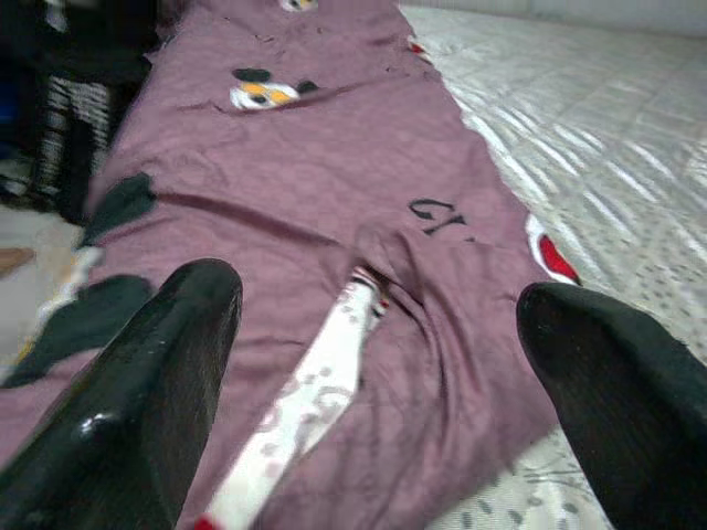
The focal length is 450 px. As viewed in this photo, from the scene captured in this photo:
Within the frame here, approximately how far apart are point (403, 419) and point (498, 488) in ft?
0.29

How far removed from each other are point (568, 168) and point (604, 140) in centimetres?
14.4

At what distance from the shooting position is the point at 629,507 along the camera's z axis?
0.223 ft

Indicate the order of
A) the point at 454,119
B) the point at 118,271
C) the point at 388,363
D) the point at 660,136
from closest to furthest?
the point at 388,363 → the point at 118,271 → the point at 454,119 → the point at 660,136

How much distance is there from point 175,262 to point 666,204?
1.815 ft

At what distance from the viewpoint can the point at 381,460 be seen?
192mm

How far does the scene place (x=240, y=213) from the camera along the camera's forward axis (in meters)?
0.38

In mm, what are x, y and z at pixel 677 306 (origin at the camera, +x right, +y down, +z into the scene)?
(284, 38, 393)

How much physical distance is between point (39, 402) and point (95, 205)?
0.796ft

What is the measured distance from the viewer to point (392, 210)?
0.41 m

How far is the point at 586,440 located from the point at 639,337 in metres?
0.02

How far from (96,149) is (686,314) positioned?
1008mm

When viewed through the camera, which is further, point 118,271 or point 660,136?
point 660,136

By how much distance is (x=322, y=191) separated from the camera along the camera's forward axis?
1.367ft

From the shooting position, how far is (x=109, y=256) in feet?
1.11

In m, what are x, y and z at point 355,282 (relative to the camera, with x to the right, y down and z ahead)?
(-0.001, 0.012, 0.287)

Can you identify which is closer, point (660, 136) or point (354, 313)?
point (354, 313)

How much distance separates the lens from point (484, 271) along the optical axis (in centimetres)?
30.3

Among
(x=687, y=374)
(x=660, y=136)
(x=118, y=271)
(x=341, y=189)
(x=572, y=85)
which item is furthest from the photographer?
(x=572, y=85)

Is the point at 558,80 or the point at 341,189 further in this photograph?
the point at 558,80

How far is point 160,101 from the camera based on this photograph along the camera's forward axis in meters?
0.55

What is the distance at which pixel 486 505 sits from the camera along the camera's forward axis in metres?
0.24

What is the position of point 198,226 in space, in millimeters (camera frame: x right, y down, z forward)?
(-129, -30, 362)
